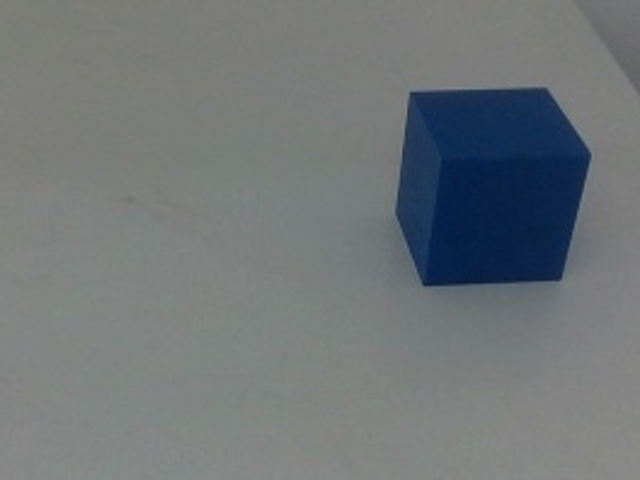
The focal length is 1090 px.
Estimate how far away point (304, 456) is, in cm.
31.9
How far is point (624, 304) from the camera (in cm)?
38.2
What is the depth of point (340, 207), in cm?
42.9
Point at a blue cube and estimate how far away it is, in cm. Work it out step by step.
Pixel: (493, 173)
Endpoints: (493, 90), (493, 282)
Size in the image = 282 − 90 = 192 px
True size ≈ 6.7 cm
Depth = focal length × true size / size in the image = 1090 × 6.7 / 192 = 38.0 cm
